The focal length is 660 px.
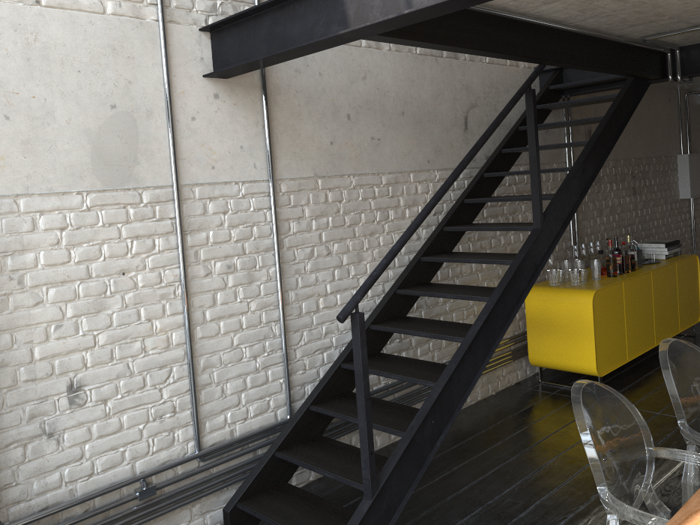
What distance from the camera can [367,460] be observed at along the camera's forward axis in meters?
2.84

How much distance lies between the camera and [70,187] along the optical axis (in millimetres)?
2834

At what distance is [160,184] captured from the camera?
3.13 m

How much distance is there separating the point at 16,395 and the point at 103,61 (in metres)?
1.46

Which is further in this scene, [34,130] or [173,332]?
[173,332]

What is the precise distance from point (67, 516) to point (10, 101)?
1.75m

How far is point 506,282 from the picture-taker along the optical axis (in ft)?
11.6

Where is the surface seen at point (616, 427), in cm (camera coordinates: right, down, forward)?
(88, 54, 225)

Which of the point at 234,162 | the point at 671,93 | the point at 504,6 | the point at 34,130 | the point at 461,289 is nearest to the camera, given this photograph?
the point at 34,130

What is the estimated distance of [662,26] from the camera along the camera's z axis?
3.91 m

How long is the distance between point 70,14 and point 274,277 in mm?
1630

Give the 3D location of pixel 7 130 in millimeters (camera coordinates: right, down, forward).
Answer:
(-1387, -534, 2646)

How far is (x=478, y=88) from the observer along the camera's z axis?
4.89 metres

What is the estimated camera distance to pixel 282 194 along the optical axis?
3.65 meters

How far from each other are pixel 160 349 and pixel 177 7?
165 centimetres

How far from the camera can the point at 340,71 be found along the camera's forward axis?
12.8 feet

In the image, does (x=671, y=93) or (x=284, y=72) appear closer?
(x=284, y=72)

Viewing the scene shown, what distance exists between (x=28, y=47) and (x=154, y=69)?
57cm

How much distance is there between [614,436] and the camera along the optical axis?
2.22 metres

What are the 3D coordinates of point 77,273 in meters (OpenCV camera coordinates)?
(-1.18, 0.05, 2.88)

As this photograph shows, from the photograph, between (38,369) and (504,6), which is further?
(504,6)

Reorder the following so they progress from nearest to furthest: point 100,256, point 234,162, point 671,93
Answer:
1. point 100,256
2. point 234,162
3. point 671,93

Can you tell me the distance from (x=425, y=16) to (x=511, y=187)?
306 cm
